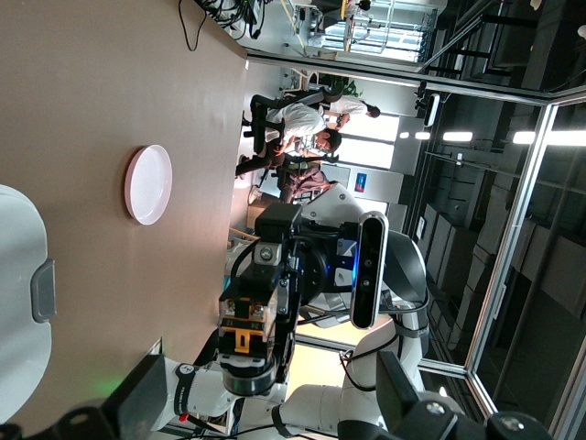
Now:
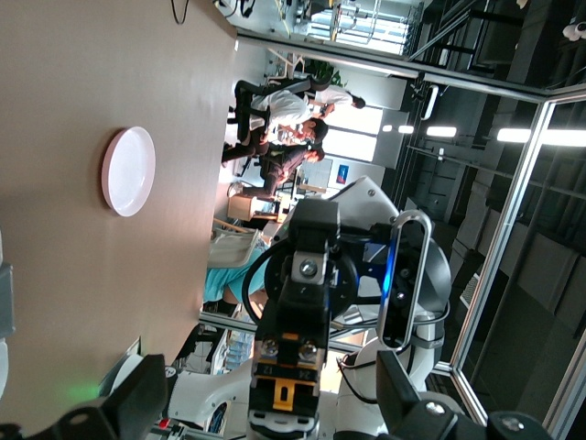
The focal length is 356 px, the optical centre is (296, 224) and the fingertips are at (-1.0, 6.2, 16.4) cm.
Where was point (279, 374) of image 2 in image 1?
[237, 325]
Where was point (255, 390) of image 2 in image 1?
[222, 339]
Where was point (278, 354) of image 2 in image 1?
[235, 310]
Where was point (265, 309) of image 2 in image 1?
[231, 282]
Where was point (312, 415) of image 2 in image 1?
[264, 357]
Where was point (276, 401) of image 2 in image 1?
[237, 346]
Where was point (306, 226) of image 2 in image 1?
[267, 223]
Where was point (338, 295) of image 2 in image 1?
[309, 282]
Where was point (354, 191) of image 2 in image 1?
[328, 195]
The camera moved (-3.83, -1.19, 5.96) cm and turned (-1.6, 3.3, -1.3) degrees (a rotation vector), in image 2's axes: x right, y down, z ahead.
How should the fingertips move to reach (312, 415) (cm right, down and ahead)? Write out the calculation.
In image 1: (264, 357)
Lens distortion: small
Without the rotation = (264, 357) rotated by (1.6, -3.3, 1.3) degrees = (241, 346)
Disparity in x = 241 - 312 = -71 px
Pixels from centre = 241 - 296 = -55 px
Depth = (focal length * move right - pixels from centre * move ahead) / disparity = (356 * (-3.83) - (-55) * 5.96) / (-71) = (-1363.48 - (-327.8)) / (-71) = -1035.68 / (-71) = 14.6 cm
Right of the camera = (x - centre x) * depth / focal length = (312 - 296) * 14.6 / 356 = 0.7 cm
Down from the camera = (y - centre y) * depth / focal length = (415 - 224) * 14.6 / 356 = 7.8 cm
Offset = (right, down, depth) - fingertips = (0.7, 7.8, 14.6) - (-1.0, 6.2, 16.4) = (1.7, 1.6, -1.8) cm
Would closing now pinch that exact spot? maybe
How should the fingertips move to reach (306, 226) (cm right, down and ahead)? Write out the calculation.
In image 1: (267, 223)
Lens distortion: small
Without the rotation = (267, 223) rotated by (1.6, -3.3, 1.3) degrees = (246, 212)
Disparity in x = 246 - 306 = -60 px
Pixels from centre = 246 - 296 = -50 px
Depth = (focal length * move right - pixels from centre * move ahead) / disparity = (356 * (-3.83) - (-50) * 5.96) / (-60) = (-1363.48 - (-298)) / (-60) = -1065.48 / (-60) = 17.8 cm
Right of the camera = (x - centre x) * depth / focal length = (306 - 296) * 17.8 / 356 = 0.5 cm
Down from the camera = (y - centre y) * depth / focal length = (226 - 224) * 17.8 / 356 = 0.1 cm
Offset = (right, down, depth) - fingertips = (0.5, 0.1, 17.8) - (-1.0, 6.2, 16.4) = (1.5, -6.1, 1.4) cm
Would closing now pinch that exact spot? no
